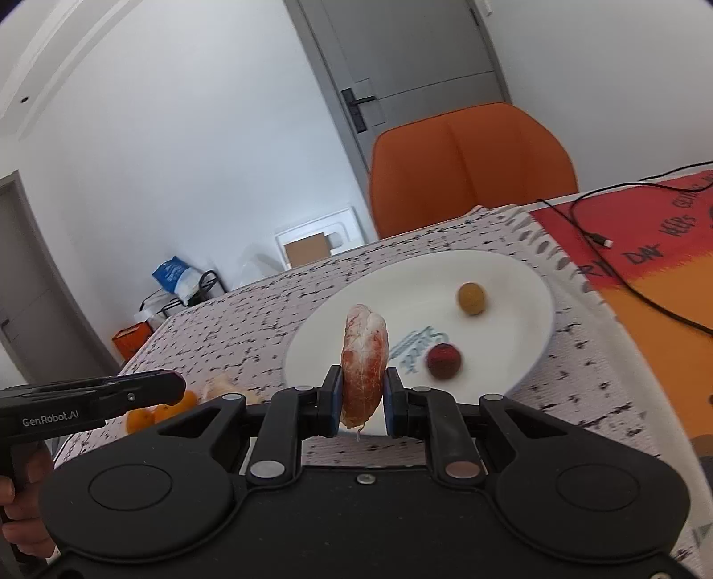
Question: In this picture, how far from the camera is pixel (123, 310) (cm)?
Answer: Approximately 215.2 centimeters.

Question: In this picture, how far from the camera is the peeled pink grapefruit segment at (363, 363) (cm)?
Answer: Approximately 12.0 centimeters.

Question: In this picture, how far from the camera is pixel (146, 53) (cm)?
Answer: Approximately 125.6 centimeters.

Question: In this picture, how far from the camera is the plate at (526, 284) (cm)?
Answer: Approximately 23.2 centimeters.

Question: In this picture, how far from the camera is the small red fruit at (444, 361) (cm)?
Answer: Approximately 21.6 centimeters.

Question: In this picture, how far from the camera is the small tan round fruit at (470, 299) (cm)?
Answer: Approximately 26.0 centimeters.

